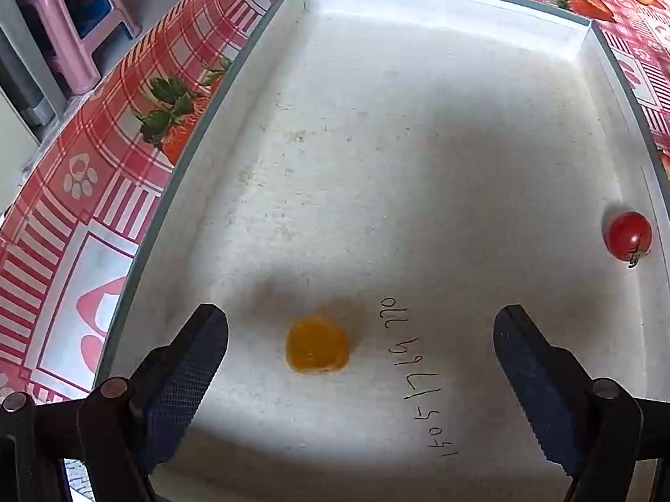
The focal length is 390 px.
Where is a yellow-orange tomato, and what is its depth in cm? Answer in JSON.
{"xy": [315, 342], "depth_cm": 11.8}
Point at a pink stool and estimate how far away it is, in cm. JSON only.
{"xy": [75, 22], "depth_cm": 92.0}
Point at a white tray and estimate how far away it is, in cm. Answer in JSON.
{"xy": [423, 147], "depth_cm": 18.1}
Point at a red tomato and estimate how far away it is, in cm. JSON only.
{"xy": [628, 235], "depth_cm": 14.2}
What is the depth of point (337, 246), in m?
0.15
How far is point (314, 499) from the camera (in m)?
0.10
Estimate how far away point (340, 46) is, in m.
0.23
